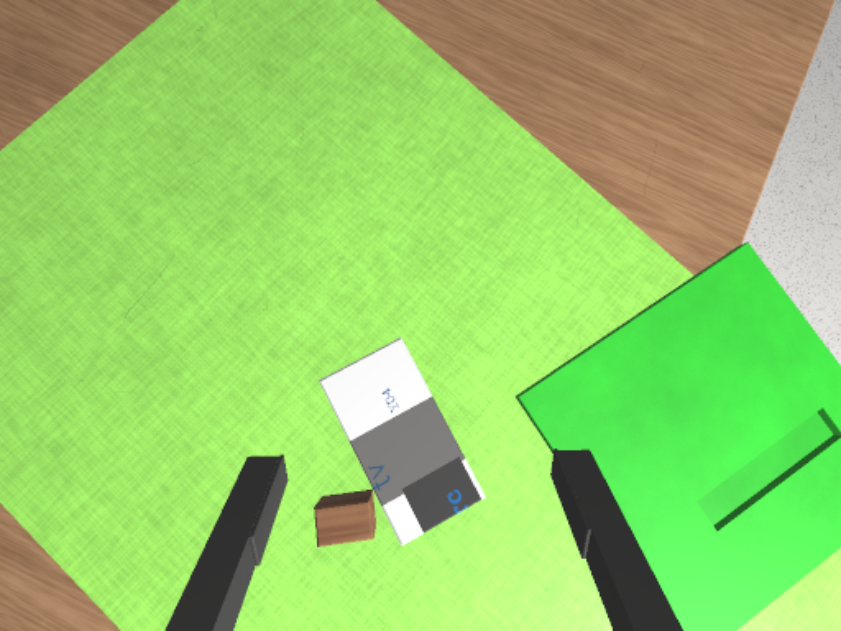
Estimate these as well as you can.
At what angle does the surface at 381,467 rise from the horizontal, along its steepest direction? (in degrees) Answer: 0
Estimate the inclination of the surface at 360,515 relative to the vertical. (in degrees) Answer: 88
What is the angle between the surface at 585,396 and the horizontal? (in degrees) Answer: 0
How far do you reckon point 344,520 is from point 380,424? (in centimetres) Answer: 10
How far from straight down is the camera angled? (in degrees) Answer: 9
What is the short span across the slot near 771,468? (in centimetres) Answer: 2
